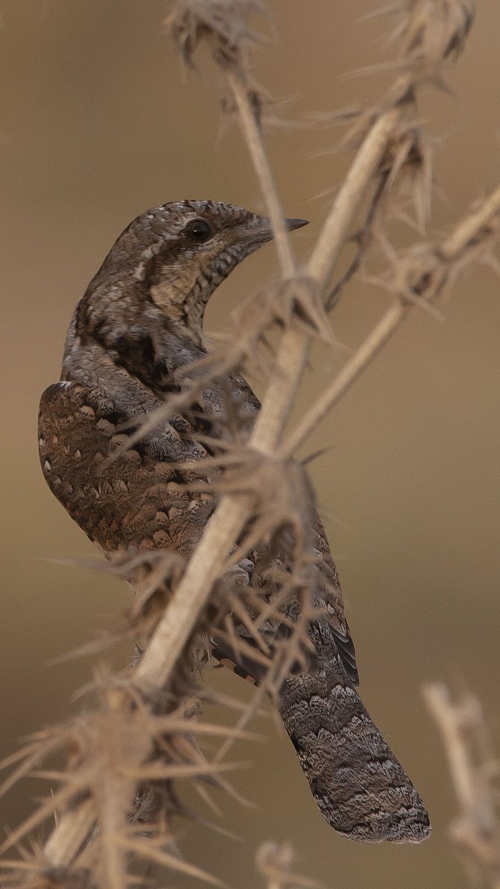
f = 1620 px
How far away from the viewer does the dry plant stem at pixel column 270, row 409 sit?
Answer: Approximately 36.4 centimeters.
